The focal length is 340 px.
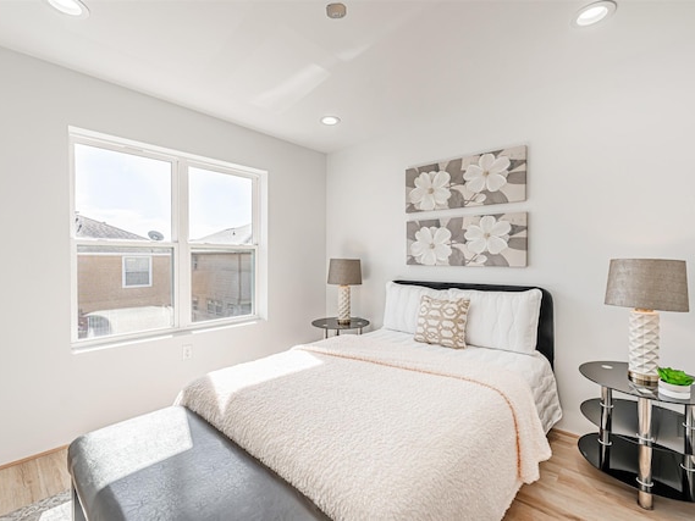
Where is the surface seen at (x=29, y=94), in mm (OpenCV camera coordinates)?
(-1946, -1019, 2145)

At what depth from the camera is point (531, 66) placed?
7.12ft

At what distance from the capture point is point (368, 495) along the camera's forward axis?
100 centimetres

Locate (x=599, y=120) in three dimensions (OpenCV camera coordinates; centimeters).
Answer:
(165, -92, 222)

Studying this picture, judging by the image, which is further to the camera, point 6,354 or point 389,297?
point 389,297

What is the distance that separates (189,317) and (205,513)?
2191mm

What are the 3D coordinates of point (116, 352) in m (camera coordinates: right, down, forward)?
(-1.65, 0.66, 2.49)

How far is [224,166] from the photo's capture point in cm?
319

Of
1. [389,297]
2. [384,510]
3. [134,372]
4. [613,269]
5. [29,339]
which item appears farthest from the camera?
[389,297]

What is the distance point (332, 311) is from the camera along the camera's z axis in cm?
398

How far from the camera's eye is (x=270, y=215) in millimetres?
3441

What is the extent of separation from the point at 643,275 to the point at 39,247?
11.2ft

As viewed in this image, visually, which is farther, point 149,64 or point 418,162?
point 418,162

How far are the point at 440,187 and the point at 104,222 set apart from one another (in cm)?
264

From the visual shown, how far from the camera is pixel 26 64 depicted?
6.99 feet

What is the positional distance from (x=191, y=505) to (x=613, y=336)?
2.48 metres

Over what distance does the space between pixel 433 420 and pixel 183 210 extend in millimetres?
2573

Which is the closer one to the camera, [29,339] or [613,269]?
[613,269]

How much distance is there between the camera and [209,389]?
1734 mm

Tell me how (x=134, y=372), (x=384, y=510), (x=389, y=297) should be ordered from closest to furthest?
(x=384, y=510) < (x=134, y=372) < (x=389, y=297)

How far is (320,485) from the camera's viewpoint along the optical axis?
42.9 inches

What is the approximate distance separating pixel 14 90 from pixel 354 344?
264cm

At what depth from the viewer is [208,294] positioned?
3.14 metres
